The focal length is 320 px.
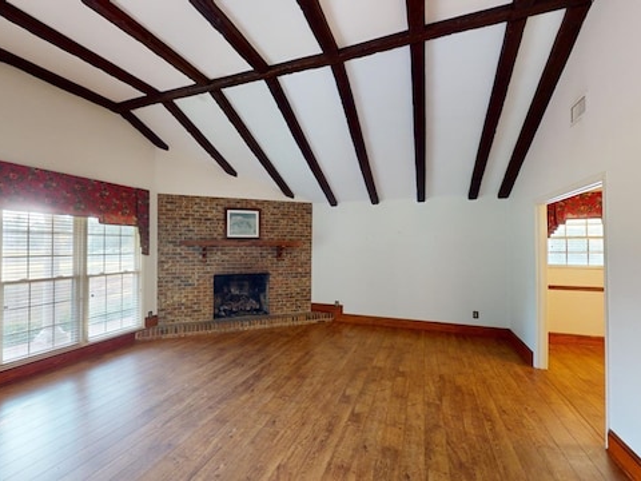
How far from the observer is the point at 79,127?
153 inches

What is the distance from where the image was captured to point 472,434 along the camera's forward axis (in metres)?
2.66

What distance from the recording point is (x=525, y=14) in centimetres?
283

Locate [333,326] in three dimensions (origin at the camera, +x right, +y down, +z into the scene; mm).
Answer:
(199, 1604, 5970)

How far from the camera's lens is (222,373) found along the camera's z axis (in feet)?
11.9

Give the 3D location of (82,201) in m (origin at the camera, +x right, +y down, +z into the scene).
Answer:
(-3.08, -0.51, 3.81)

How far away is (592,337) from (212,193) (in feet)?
20.8

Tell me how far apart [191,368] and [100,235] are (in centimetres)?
232

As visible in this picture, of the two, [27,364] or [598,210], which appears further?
[598,210]

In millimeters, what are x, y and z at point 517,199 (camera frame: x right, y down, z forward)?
(2832, -594, 4942)

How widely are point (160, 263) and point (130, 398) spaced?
2.63m

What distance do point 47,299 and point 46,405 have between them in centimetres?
143

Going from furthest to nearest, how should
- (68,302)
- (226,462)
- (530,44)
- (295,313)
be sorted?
(295,313)
(68,302)
(530,44)
(226,462)

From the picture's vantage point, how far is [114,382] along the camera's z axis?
328cm

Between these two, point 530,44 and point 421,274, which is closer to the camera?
point 530,44

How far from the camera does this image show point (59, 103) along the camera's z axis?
3.64 meters

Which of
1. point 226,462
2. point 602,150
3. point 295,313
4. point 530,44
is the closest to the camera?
point 226,462

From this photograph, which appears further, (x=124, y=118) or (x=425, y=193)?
(x=425, y=193)

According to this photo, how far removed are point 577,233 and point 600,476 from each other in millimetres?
3979

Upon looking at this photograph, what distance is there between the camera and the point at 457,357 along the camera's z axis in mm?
4496

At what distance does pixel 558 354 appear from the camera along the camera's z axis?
4.64m

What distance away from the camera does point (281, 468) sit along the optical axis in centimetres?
213

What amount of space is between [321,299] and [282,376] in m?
2.87
